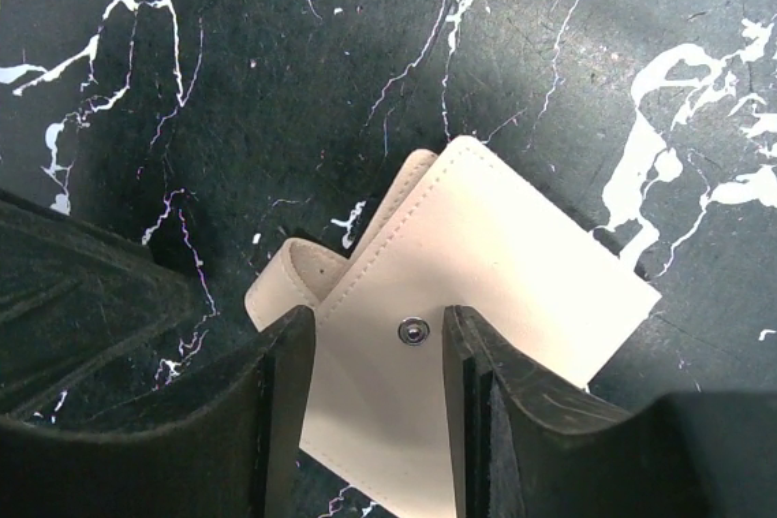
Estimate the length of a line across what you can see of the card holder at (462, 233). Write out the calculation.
Physical span ≈ 10.3 cm
Edges: (312, 455), (540, 193)
Apparent span = √((540 - 312)² + (455 - 193)²) = 347 px
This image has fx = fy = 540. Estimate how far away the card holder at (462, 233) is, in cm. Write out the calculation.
Depth = focal length × physical span / apparent span = 540 × 10.3 / 347 = 16.0 cm
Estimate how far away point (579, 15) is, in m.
0.139
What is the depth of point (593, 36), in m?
0.140
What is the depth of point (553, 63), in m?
0.144
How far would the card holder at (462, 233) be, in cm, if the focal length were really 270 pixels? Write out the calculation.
Depth = focal length × physical span / apparent span = 270 × 10.3 / 347 = 8.0 cm
